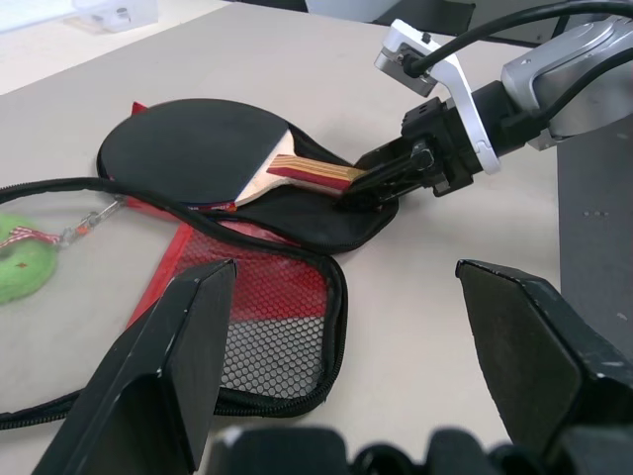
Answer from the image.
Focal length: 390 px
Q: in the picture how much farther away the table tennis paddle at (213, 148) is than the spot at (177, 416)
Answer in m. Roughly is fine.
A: 0.30 m.
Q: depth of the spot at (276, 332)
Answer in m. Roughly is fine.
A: 0.23 m.
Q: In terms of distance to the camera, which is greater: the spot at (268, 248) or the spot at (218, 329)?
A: The spot at (268, 248).
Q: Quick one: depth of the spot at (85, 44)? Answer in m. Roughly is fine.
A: 0.58 m.
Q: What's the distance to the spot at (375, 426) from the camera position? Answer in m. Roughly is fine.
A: 0.19 m.
